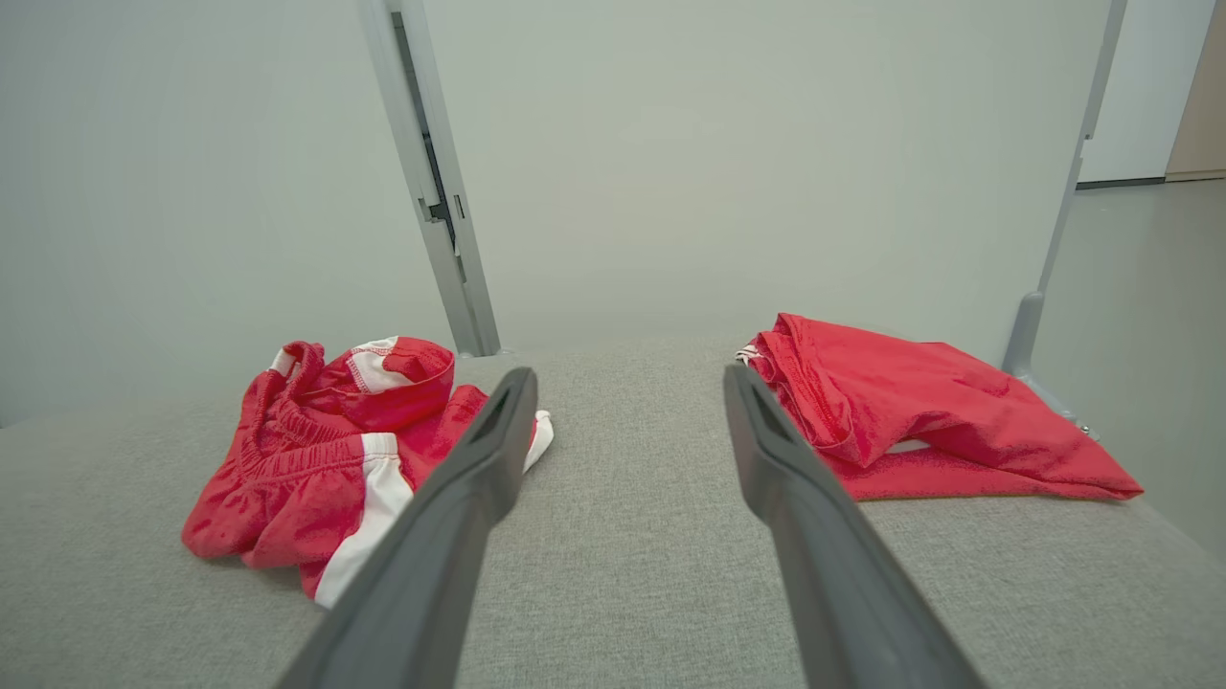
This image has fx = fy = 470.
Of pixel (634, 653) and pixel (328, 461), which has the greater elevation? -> Pixel (328, 461).
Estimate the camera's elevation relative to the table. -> ~22.4 cm.
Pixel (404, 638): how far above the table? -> ~16.9 cm.
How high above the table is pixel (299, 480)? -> ~5.8 cm.
